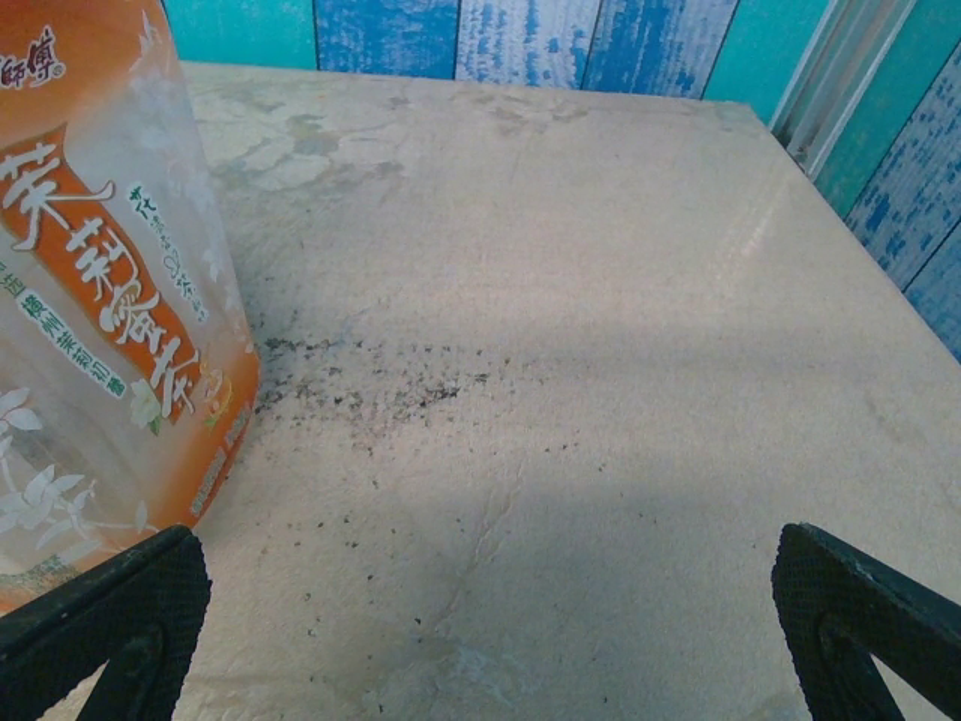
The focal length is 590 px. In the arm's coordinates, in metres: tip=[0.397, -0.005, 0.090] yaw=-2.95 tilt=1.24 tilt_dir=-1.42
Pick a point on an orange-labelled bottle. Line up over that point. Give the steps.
Orange-labelled bottle: pixel (105, 301)
Going straight down, the gripper lands at: (457, 692)
Error right in the image: about -0.080 m
Error up in the image: about 0.047 m
Image right, in the arm's axes = (cos(yaw), sin(yaw)) = (cos(-2.95), sin(-2.95)) = (-0.982, -0.190)
Image up, in the arm's axes = (-sin(yaw), cos(yaw)) = (0.190, -0.982)
Move = error right * image right + error up * image up = -0.080 * (-0.982, -0.190) + 0.047 * (0.190, -0.982) = (0.087, -0.031) m
Goal = tip + move = (0.397, -0.005) + (0.087, -0.031) = (0.484, -0.036) m
Distance to move = sqrt(0.087^2 + (-0.031)^2) = 0.092 m
Lined up before moving (within 0.02 m)? 0.092 >= 0.02, so no
